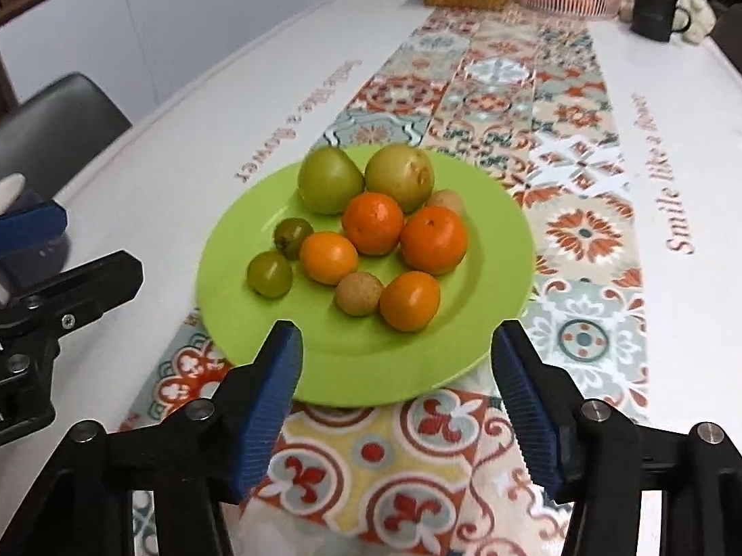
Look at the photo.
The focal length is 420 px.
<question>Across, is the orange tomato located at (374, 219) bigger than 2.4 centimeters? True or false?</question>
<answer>true</answer>
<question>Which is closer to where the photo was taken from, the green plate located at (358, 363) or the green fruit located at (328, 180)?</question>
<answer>The green plate is in front.</answer>
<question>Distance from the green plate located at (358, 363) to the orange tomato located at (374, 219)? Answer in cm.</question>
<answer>About 8.6 centimeters apart.</answer>
